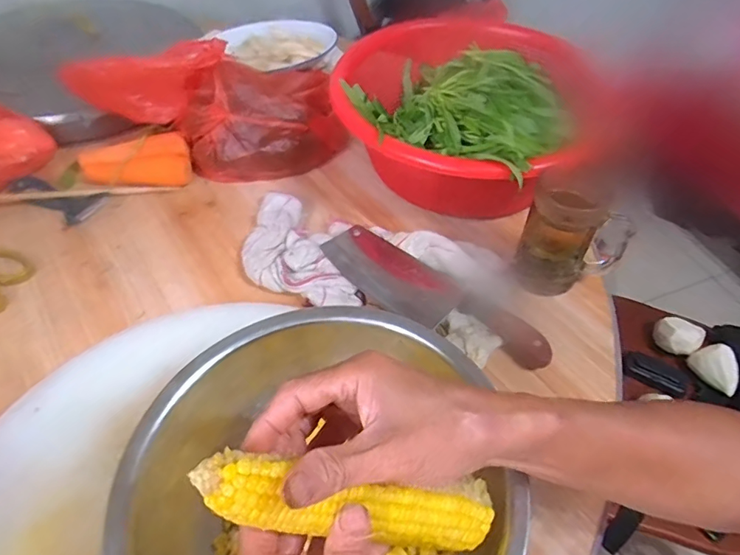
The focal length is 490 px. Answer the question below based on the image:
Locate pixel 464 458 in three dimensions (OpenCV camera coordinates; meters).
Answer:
(0.052, 0.099, 0.266)

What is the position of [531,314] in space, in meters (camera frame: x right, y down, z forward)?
(0.184, 0.042, 0.547)

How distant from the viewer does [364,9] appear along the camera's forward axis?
112.8cm

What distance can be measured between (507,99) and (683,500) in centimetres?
42.9

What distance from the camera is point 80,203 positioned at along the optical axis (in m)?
0.697

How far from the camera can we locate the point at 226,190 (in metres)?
0.719

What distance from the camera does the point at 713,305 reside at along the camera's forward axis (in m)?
1.526

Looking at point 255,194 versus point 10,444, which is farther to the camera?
point 255,194

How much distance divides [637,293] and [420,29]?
130.3cm

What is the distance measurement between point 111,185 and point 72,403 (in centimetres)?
36.1

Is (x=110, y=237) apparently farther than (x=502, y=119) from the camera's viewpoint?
Yes

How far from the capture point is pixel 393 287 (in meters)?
0.569

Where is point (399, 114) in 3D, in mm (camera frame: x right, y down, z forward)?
(40, -210, 634)

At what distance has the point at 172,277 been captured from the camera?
2.001 feet

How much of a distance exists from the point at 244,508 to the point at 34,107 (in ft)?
3.072

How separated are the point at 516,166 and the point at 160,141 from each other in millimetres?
495

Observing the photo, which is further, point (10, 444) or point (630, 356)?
point (630, 356)

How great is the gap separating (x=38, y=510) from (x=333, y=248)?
36.8 cm

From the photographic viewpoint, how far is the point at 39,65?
34.52 inches

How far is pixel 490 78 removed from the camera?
0.566 m

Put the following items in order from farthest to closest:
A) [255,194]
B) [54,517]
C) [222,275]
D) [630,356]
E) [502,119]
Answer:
[630,356] → [255,194] → [222,275] → [502,119] → [54,517]

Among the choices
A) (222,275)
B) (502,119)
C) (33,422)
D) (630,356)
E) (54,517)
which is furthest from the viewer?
(630,356)

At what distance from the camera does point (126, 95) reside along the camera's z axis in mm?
659
